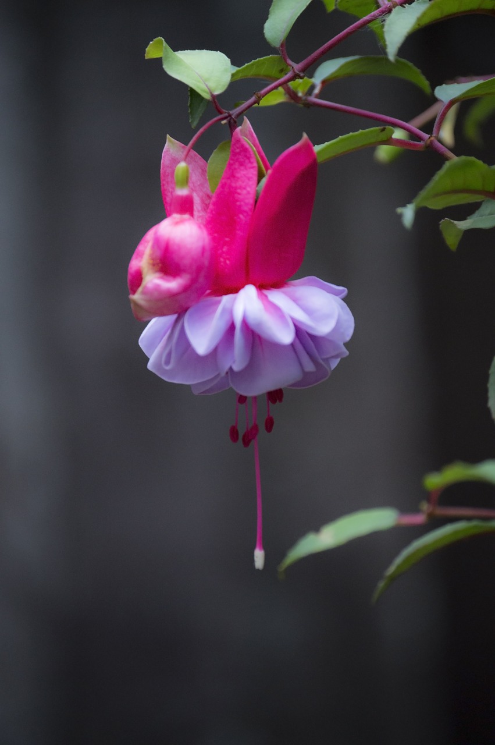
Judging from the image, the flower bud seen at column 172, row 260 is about 3.2cm long.
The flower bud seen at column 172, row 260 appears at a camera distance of 18.7cm.
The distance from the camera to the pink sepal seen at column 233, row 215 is 19.9cm.
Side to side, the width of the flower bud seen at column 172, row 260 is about 1.7cm.
